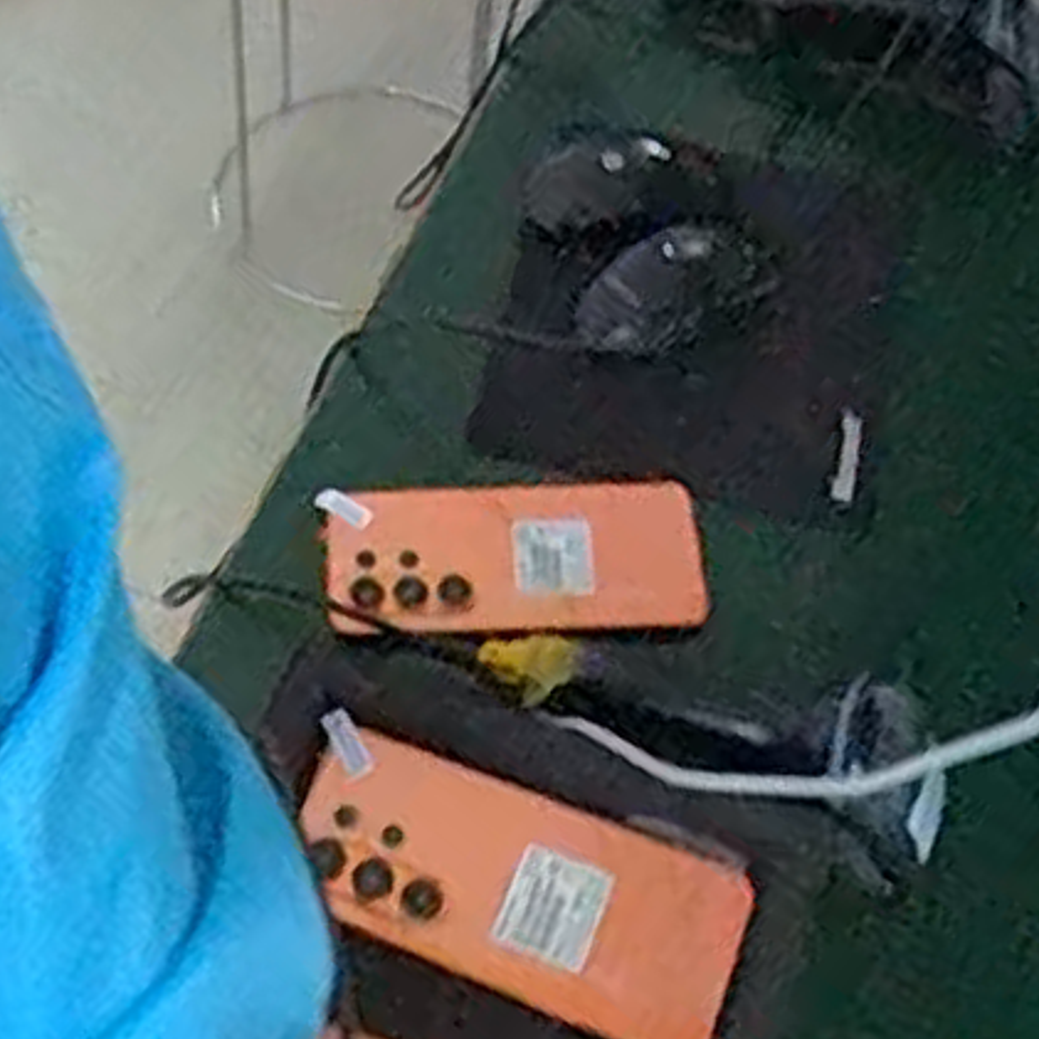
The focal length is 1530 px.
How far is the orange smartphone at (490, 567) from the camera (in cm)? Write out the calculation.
Edges: (322, 564), (702, 554)
Physical size across the view ≈ 17.1 cm
Apparent size = √((702 − 322)² + (564 − 554)²) = 380 px
Depth = focal length × physical size ÷ apparent size = 1530 × 17.1 ÷ 380 = 68.9 cm
